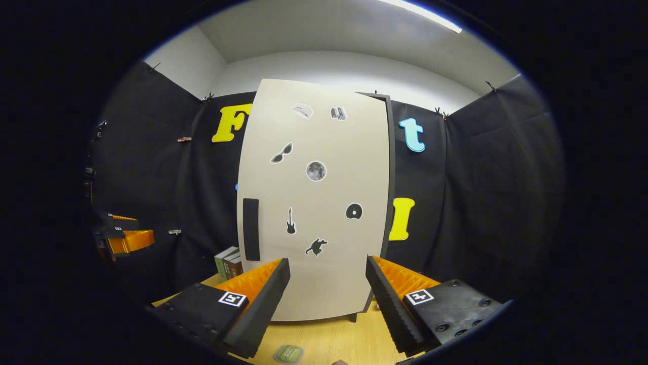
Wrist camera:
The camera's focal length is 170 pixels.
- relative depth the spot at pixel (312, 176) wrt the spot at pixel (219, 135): -0.261 meters
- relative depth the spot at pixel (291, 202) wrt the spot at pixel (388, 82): -0.331 meters
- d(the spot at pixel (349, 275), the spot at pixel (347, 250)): 0.040 meters
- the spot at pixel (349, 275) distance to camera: 0.163 meters
